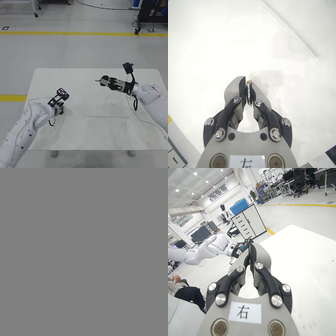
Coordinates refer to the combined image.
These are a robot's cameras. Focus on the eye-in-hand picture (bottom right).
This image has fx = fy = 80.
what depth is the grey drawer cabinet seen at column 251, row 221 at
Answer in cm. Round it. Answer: 226 cm
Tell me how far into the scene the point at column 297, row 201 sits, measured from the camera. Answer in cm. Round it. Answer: 292 cm
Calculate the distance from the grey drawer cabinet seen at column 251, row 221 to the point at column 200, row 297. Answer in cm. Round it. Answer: 215 cm
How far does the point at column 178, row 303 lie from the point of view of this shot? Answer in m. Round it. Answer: 0.33 m
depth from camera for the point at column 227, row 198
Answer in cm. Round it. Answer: 559 cm
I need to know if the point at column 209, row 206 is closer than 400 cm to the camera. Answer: no
